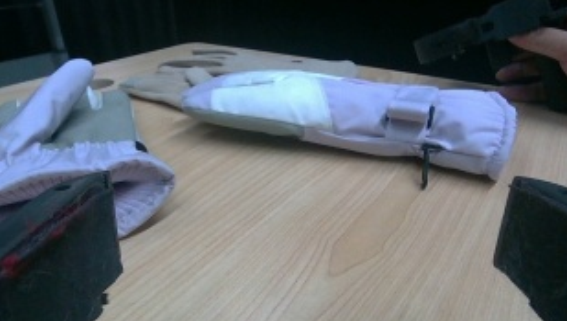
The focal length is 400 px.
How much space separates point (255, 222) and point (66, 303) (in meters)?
0.157

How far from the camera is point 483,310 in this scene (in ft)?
0.559

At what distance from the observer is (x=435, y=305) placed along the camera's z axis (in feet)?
0.566

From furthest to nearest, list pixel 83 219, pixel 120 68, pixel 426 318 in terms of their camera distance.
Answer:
pixel 120 68
pixel 426 318
pixel 83 219

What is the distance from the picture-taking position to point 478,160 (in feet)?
0.859

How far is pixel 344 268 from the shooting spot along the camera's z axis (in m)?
0.192

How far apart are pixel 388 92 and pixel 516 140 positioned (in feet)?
0.398

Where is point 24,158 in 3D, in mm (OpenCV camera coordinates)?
(-142, -1, 212)

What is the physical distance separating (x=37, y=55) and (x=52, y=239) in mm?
1810

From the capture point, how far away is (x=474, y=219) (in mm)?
230

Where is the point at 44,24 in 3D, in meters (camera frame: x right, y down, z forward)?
(-0.910, -0.517, 1.497)

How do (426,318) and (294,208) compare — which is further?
(294,208)

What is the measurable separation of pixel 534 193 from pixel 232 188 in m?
0.197

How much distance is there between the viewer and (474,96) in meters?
0.283

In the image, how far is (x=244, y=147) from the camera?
0.315 meters

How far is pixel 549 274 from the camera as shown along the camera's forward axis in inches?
3.10

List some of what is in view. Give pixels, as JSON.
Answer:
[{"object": "central glove", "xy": [55, 153]}]

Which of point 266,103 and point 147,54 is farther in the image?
point 147,54
